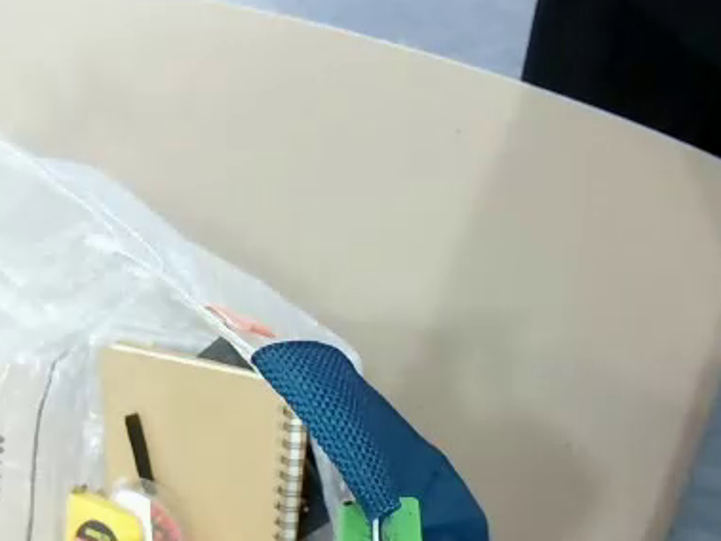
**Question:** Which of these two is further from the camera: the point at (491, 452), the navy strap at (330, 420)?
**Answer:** point at (491, 452)

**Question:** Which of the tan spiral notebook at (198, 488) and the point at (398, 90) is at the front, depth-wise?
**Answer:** tan spiral notebook at (198, 488)

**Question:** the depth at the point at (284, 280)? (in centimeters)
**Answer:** 40.1

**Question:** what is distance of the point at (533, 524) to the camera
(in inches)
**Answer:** 13.0

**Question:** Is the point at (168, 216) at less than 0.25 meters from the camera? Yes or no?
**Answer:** No.

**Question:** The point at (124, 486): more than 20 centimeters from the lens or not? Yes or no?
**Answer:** Yes.

